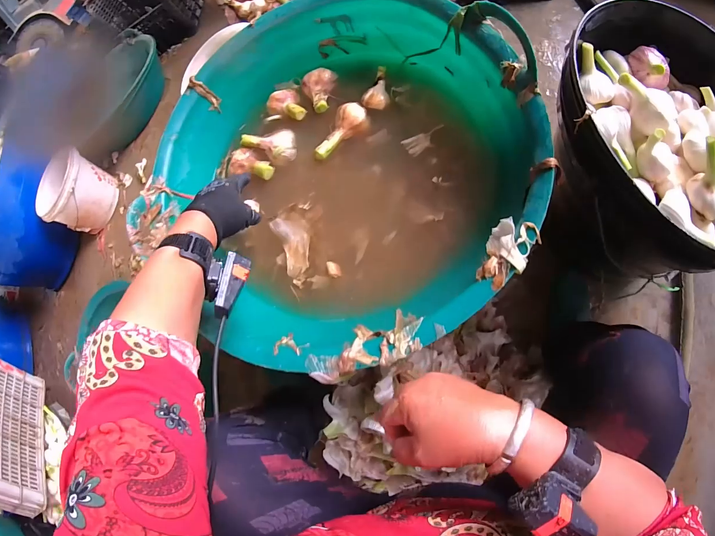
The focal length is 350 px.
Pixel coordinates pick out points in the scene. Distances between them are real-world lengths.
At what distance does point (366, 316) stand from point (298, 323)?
0.09 m

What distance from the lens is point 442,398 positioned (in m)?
0.23

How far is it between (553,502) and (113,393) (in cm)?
26.7

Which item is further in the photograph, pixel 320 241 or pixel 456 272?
pixel 320 241

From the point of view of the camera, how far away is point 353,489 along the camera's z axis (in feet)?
1.35

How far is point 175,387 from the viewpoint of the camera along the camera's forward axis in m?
0.21

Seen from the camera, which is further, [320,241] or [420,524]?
[320,241]

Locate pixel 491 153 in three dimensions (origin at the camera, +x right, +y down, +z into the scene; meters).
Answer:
(0.169, -0.145, 0.409)

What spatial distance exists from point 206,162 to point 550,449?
603mm

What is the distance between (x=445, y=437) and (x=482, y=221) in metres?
0.29

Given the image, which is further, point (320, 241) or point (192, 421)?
point (320, 241)

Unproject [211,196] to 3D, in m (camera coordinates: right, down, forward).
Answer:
(-0.174, -0.085, 0.392)

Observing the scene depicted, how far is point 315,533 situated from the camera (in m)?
0.20

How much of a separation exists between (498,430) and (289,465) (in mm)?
296

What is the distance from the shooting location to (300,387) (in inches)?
25.64

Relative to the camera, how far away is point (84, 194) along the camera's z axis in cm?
87.7

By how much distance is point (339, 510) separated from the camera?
0.37 metres

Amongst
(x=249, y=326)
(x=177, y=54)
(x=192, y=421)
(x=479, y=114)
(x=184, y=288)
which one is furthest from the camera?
(x=177, y=54)

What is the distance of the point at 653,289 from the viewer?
0.54 meters

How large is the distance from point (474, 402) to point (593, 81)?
403 millimetres

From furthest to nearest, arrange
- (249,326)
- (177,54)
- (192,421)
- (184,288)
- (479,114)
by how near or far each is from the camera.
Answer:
(177,54) → (249,326) → (479,114) → (184,288) → (192,421)

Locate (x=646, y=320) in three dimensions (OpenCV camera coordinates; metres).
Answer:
(0.589, 0.113, 0.538)

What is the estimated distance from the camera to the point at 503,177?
15.57 inches
